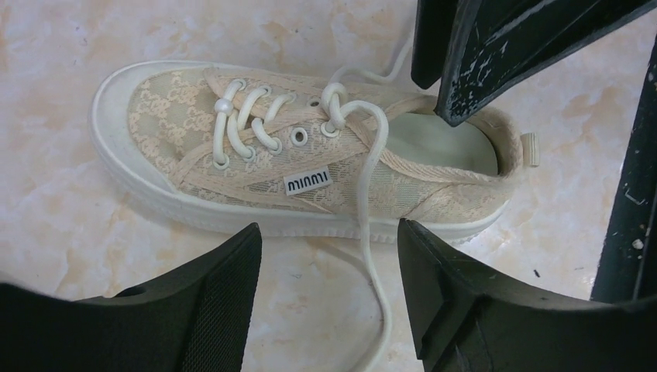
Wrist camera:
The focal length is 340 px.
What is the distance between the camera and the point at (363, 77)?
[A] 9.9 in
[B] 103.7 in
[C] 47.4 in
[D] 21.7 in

A

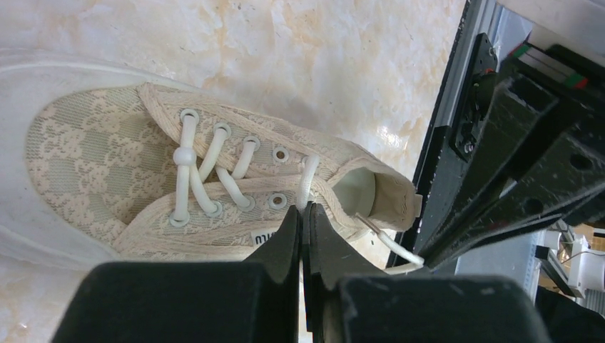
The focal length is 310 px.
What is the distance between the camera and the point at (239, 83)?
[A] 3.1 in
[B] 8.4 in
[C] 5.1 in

B

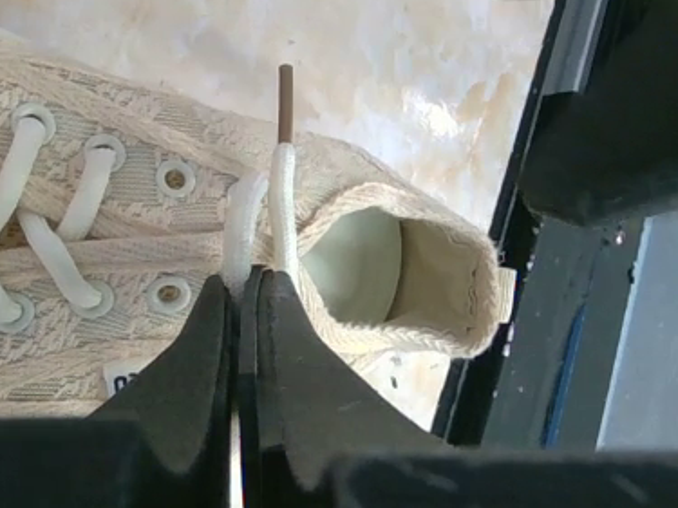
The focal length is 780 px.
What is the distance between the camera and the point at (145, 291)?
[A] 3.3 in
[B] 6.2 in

B

